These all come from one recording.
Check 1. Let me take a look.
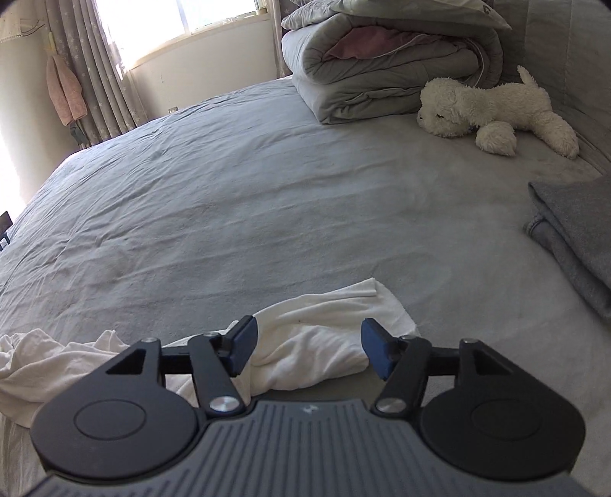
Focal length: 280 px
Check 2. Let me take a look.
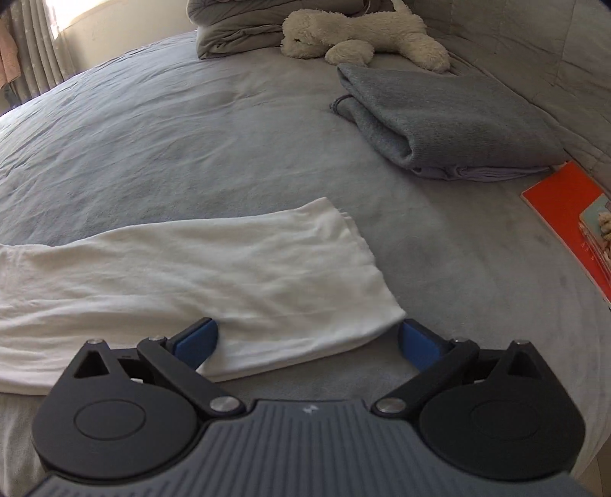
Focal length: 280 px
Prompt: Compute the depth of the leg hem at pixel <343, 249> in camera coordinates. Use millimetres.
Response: approximately 171 millimetres

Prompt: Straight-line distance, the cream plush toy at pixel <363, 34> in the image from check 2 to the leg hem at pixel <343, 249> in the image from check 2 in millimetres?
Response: approximately 470 millimetres

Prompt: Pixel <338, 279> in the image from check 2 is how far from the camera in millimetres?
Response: approximately 159 millimetres

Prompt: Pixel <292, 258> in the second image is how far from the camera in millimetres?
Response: approximately 171 millimetres

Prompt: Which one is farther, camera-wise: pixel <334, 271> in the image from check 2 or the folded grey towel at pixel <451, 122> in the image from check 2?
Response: the folded grey towel at pixel <451, 122> in the image from check 2

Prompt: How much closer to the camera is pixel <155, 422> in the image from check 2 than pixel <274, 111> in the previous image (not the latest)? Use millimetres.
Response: 690 millimetres

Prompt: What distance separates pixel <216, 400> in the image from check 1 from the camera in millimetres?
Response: approximately 61 millimetres

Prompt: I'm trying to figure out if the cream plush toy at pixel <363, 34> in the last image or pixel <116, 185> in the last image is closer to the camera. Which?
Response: pixel <116, 185> in the last image

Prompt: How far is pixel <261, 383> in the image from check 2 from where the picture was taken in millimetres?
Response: approximately 129 millimetres

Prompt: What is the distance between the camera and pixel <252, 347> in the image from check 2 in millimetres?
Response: approximately 138 millimetres

